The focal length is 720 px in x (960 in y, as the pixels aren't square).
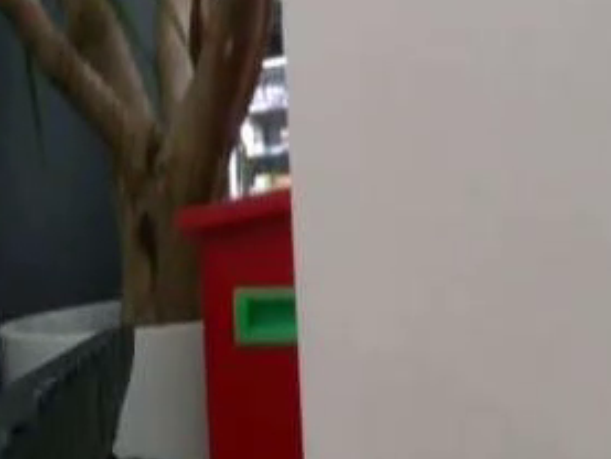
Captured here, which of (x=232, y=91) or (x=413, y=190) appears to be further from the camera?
(x=232, y=91)

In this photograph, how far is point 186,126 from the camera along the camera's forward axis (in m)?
0.925

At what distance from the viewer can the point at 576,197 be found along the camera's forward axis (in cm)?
42.6

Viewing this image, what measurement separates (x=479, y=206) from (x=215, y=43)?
51.3 centimetres

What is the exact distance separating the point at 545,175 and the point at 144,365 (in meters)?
0.488

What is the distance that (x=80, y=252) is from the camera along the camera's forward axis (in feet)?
3.598

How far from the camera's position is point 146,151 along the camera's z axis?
948 millimetres

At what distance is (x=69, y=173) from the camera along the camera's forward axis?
3.613 ft

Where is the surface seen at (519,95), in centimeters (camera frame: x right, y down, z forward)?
(13.2, -6.0, 44.1)

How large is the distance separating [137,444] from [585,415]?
0.507 meters

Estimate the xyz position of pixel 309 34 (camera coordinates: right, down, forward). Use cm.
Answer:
(0.4, -9.7, 50.2)

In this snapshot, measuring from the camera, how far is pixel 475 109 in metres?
0.452

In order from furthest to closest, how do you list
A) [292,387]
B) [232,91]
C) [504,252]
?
1. [232,91]
2. [292,387]
3. [504,252]

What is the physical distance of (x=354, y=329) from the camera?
1.588 feet

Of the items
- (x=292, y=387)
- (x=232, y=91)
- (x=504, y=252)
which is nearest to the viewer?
(x=504, y=252)

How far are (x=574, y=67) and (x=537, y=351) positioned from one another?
0.426 ft

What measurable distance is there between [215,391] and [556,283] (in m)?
0.375

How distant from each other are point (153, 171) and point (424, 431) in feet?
1.868

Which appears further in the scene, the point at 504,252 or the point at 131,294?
the point at 131,294

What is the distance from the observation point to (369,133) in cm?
48.2

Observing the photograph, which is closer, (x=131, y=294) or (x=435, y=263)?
(x=435, y=263)

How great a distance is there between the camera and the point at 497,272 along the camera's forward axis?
444mm

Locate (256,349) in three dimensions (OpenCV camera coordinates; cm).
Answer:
(-4.5, 8.6, 67.7)
